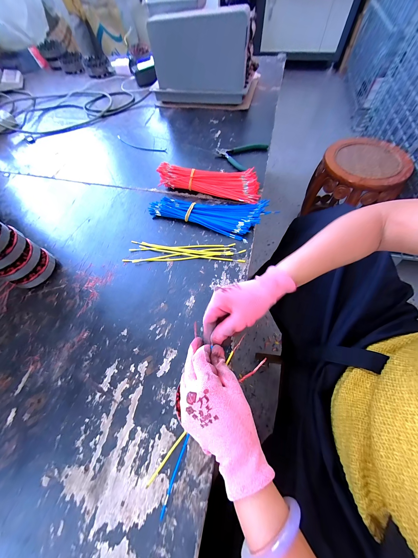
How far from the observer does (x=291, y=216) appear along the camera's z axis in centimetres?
114.9

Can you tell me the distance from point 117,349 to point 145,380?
0.074 m

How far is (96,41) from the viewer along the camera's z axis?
144.0cm

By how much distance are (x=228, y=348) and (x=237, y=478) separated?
0.152m

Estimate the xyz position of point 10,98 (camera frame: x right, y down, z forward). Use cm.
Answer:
(-80.6, -73.2, 80.0)

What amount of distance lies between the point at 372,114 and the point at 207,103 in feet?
3.482

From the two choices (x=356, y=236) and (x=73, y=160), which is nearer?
(x=356, y=236)

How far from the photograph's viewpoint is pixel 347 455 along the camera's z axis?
0.285 m

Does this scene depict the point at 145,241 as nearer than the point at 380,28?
Yes

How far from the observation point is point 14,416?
0.305 meters

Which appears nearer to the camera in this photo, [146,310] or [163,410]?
[163,410]

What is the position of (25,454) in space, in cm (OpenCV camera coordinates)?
(-26.0, 24.9, 28.0)

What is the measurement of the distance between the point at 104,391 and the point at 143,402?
6.7cm

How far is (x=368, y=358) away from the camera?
1.055 ft

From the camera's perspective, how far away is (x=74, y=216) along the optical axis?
19.40 inches

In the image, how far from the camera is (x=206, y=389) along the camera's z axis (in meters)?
0.218

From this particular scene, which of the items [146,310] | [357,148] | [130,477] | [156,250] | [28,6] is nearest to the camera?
[130,477]

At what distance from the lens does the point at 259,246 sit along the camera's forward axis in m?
1.063

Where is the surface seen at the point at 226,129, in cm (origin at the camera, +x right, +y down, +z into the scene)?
(5.5, -47.5, 62.9)

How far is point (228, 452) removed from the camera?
20.5 cm

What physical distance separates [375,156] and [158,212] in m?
0.914

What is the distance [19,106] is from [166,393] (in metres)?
1.201

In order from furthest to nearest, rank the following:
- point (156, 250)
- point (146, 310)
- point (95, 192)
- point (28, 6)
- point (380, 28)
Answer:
point (380, 28), point (28, 6), point (95, 192), point (156, 250), point (146, 310)
